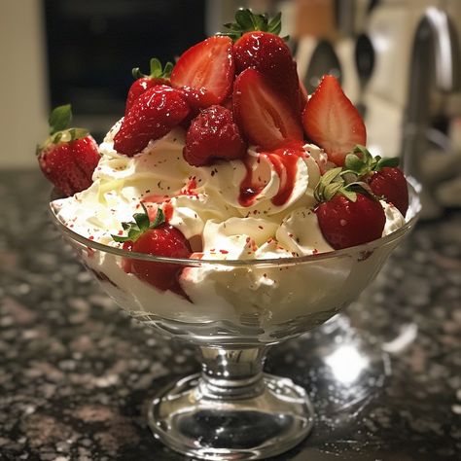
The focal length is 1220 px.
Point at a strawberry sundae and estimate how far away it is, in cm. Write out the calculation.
Location: (228, 185)
Edges: (47, 176), (406, 191)
Size in the image = sqrt((406 - 47)^2 + (191 - 176)^2) = 359 px
True size: about 11.7 cm
Distance from the camera = focal length * true size / size in the image = 1220 * 11.7 / 359 = 39.8 cm
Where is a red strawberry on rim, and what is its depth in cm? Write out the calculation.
Location: (67, 154)
Edges: (59, 106), (75, 193)
Size in the image = sqrt((75 - 59)^2 + (193 - 106)^2) = 88 px
True size: about 3.1 cm
Distance from the camera = focal length * true size / size in the image = 1220 * 3.1 / 88 = 43.0 cm
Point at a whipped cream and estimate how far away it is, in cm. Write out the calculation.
Location: (222, 232)
Edges: (55, 200), (373, 273)
Size in the image = sqrt((373 - 55)^2 + (273 - 200)^2) = 326 px
True size: about 10.5 cm
Distance from the camera = focal length * true size / size in the image = 1220 * 10.5 / 326 = 39.3 cm
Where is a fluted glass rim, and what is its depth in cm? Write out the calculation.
Location: (257, 262)
Edges: (64, 235), (414, 224)
Size in the image = sqrt((414 - 64)^2 + (235 - 224)^2) = 350 px
True size: about 11.3 cm
Distance from the camera = focal length * true size / size in the image = 1220 * 11.3 / 350 = 39.4 cm
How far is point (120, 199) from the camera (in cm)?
40.6
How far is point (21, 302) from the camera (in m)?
0.52
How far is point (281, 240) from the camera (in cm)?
38.7
